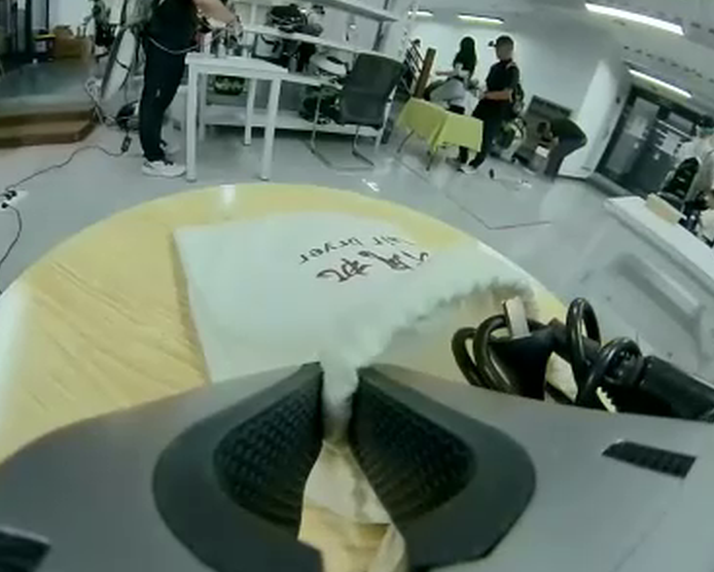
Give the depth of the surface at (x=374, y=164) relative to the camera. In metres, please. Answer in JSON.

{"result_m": 2.814}

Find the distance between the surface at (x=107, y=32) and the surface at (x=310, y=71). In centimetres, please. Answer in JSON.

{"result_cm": 508.3}

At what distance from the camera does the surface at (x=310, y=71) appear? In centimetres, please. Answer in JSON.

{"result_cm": 256.5}

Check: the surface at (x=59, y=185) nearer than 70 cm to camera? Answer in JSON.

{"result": false}

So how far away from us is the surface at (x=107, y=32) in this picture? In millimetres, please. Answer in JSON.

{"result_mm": 3177}

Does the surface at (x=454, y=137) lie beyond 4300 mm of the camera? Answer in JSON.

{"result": false}

